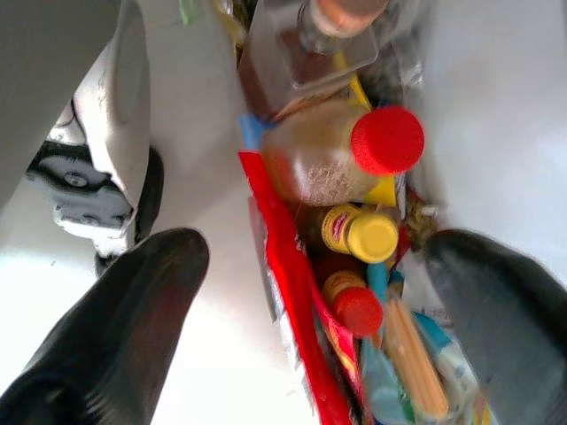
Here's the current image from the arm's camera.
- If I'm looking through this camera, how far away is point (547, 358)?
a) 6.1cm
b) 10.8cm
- a
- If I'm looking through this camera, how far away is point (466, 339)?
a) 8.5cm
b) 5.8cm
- a
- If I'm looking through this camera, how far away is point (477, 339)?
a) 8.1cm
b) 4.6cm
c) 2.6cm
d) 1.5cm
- a
